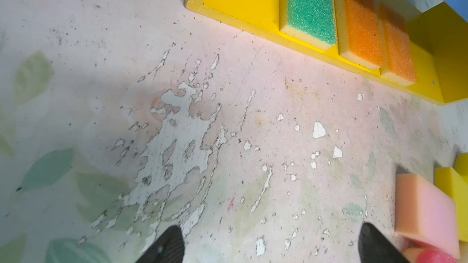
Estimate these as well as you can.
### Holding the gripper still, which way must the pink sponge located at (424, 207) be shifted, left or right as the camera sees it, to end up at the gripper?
left

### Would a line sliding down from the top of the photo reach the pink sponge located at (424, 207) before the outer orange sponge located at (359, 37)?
no

